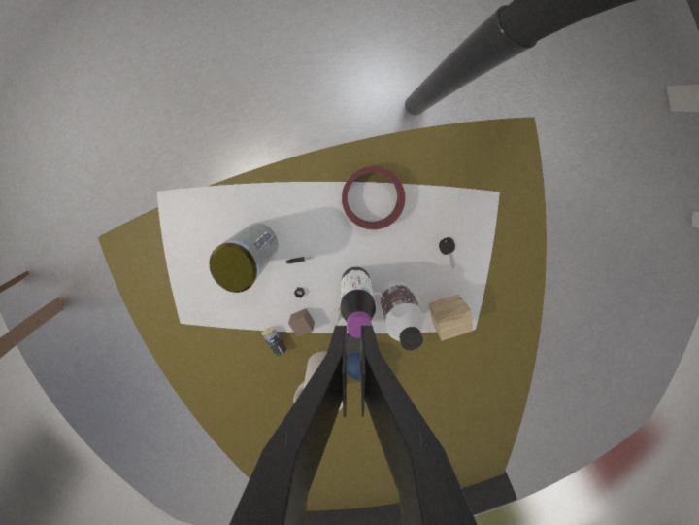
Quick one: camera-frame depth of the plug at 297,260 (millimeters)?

About 440 mm.

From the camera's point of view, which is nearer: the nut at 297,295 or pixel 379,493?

The nut at 297,295.

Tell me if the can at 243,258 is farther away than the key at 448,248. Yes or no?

No.

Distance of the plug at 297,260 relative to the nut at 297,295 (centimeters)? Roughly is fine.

About 6 cm.

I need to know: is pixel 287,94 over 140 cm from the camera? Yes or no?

No.

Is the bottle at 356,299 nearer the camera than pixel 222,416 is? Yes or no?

Yes.

